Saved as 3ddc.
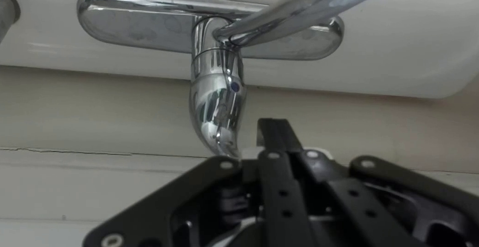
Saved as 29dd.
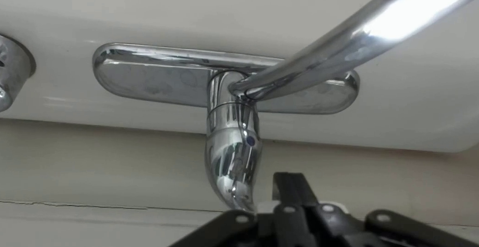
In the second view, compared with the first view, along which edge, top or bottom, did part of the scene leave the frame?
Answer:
bottom
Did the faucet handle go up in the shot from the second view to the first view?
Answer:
yes
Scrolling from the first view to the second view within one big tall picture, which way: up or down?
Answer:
up
